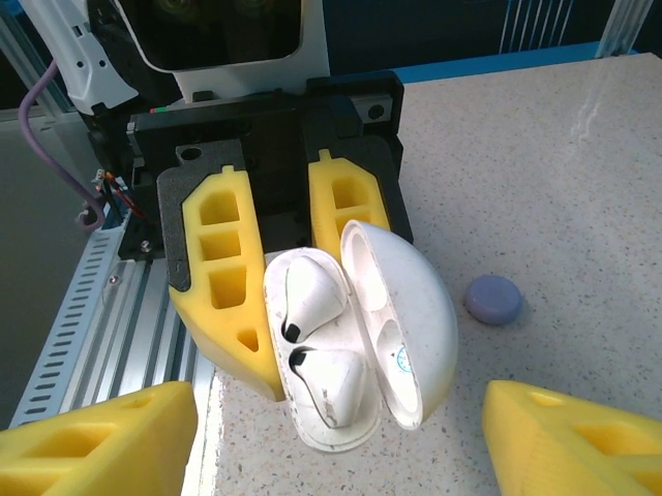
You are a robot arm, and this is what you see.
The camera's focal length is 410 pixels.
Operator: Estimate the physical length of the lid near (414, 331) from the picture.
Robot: 3.9 centimeters
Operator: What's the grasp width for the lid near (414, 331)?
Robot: 2.2 centimeters
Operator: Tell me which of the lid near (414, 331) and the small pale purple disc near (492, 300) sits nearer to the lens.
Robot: the lid
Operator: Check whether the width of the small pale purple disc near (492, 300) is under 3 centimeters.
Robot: no
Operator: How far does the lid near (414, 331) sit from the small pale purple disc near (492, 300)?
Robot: 30.9 centimeters
